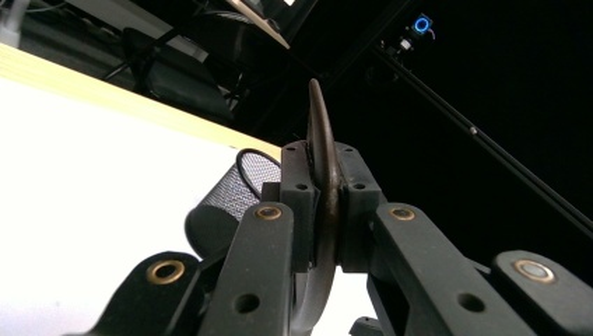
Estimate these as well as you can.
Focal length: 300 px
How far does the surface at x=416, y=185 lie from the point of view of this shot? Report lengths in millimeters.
1261
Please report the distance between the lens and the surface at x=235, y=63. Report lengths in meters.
1.090
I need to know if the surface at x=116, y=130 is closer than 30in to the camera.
yes
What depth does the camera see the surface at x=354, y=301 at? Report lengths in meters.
0.448
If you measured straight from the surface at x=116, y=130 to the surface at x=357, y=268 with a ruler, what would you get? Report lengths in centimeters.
35.0
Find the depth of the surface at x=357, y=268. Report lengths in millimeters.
89
